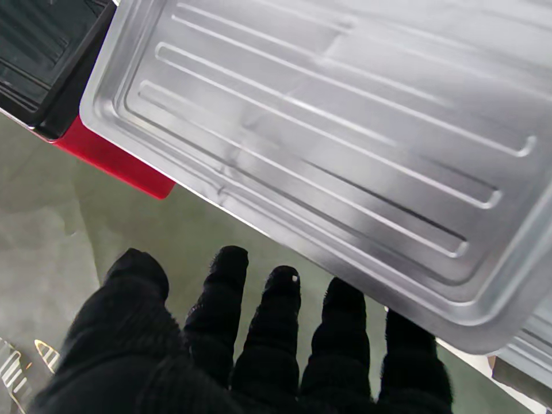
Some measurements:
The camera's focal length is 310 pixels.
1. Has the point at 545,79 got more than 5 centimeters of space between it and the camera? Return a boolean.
True
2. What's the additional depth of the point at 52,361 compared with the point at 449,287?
42.9 centimeters
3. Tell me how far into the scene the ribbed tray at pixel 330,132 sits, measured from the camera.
14.4 centimeters
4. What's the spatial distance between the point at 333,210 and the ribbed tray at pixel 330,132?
3.5 centimeters
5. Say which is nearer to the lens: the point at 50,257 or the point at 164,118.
The point at 164,118
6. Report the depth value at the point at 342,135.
14.3 centimeters
